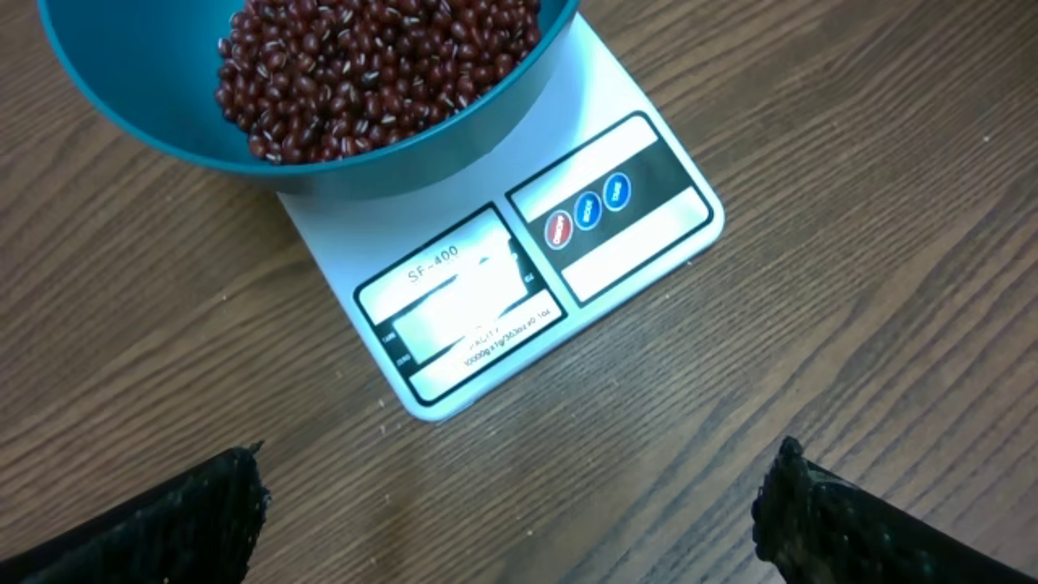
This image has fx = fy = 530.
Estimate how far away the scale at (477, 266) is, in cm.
21.7
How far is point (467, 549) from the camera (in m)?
0.208
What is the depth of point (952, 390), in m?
0.209
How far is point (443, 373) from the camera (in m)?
0.207
